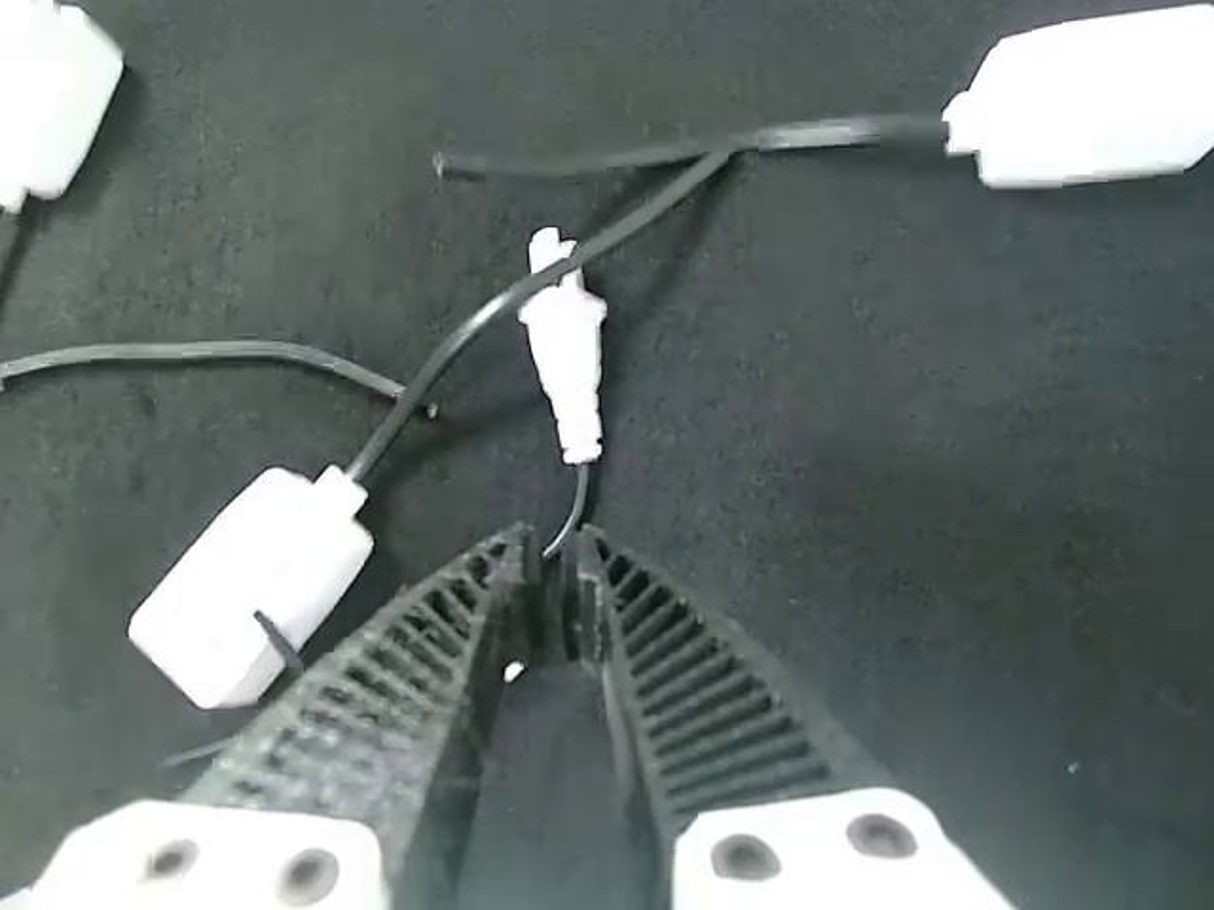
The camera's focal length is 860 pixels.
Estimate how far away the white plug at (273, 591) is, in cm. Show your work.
Physical size ~ 3.4 cm
Edges: (203, 531), (315, 627)
Size in pixels = sqrt((315 - 203)**2 + (627 - 531)**2) = 148 px
Depth = focal length * physical size / size in pixels = 860 * 3.4 / 148 = 19.8 cm
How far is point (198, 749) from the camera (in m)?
0.202
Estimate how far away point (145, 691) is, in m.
0.208
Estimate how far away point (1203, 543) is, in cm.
18.0
